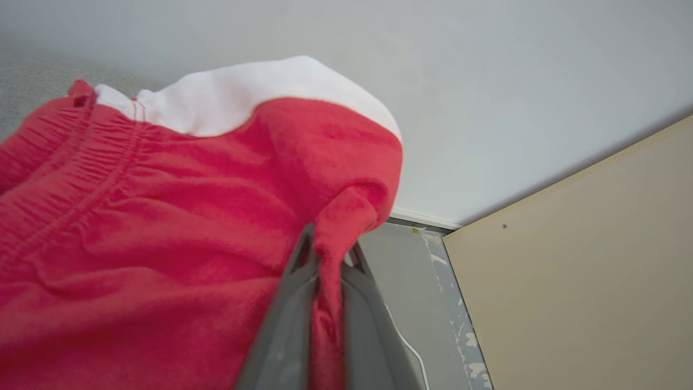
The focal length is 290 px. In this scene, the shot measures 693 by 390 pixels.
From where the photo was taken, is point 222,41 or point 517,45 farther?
point 517,45

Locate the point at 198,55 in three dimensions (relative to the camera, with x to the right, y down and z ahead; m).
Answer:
(-0.179, -0.168, 0.352)

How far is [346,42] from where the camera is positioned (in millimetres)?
378

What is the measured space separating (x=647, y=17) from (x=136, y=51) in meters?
0.657

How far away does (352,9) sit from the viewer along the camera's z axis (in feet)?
1.149

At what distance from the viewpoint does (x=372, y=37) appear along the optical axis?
1.249 ft

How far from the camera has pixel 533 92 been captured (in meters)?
0.502

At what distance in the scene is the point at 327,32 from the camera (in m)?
0.365

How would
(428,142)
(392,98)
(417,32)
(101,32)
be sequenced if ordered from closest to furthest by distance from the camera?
(101,32) → (417,32) → (392,98) → (428,142)

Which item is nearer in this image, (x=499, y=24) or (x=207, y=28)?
(x=207, y=28)

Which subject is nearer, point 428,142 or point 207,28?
point 207,28

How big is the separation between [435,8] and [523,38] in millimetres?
151

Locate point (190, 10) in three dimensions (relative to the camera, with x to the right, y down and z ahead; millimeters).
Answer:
(-168, -199, 316)

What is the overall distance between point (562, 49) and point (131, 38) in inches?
22.74

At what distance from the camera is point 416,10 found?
365 mm

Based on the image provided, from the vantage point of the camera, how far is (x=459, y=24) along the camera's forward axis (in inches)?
15.31

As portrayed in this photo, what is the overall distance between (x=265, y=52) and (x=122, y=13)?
0.499 ft

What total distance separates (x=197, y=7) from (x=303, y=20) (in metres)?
0.115

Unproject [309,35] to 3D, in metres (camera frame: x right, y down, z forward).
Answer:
(-0.045, -0.192, 0.362)

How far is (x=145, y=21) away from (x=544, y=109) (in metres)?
0.616

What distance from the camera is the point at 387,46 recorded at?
39.4 centimetres

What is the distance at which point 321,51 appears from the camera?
37.9cm

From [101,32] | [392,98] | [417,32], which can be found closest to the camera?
[101,32]
